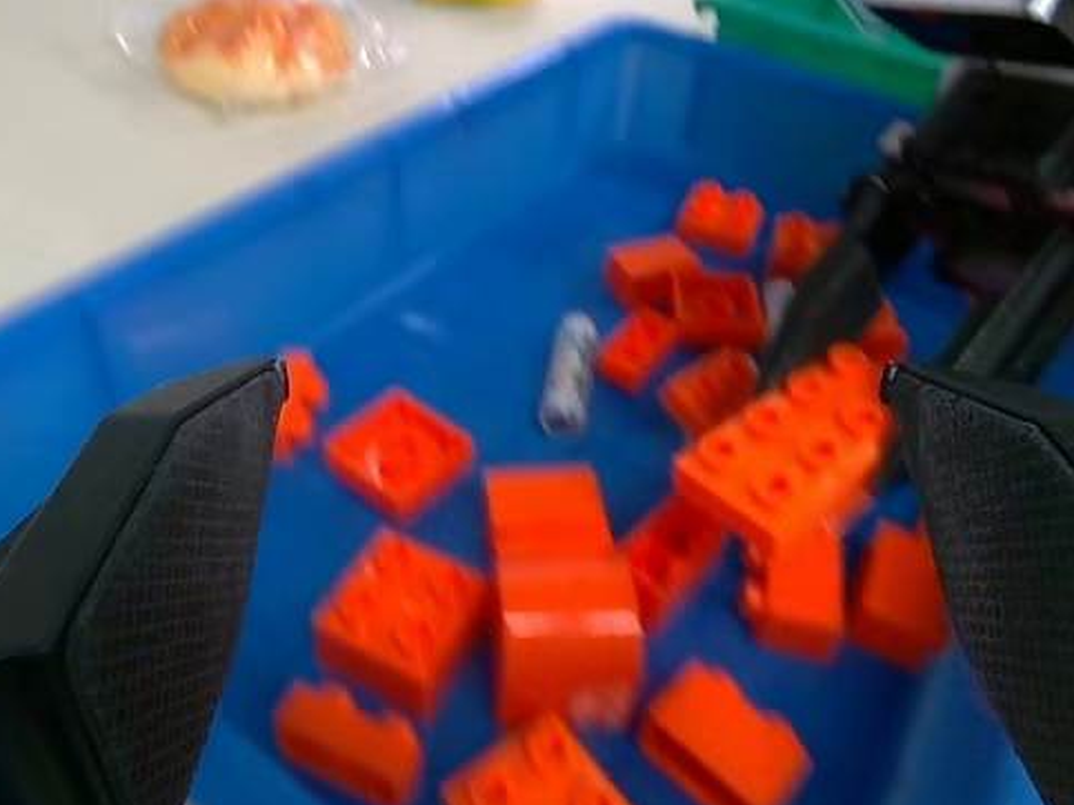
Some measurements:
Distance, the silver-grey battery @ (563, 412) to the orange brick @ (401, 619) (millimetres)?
approx 90 mm
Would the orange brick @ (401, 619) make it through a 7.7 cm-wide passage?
Yes.
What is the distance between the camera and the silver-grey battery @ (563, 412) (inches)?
Somewhere near 11 in.
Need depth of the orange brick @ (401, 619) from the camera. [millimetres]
Maybe 203 mm.
